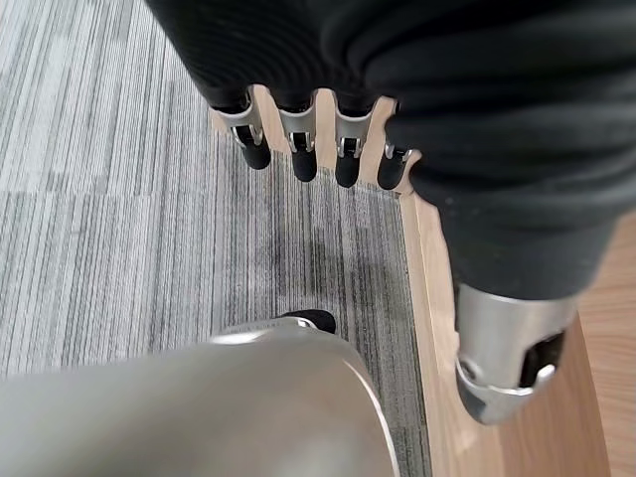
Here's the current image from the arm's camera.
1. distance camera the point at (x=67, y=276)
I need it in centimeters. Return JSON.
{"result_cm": 53.7}
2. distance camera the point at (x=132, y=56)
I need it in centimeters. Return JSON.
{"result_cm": 66.4}
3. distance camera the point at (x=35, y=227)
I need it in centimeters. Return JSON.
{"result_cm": 54.5}
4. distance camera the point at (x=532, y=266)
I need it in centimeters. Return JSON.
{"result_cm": 6.5}
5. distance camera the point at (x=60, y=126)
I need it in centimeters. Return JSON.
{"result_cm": 59.7}
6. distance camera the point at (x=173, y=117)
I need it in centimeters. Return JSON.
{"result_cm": 64.6}
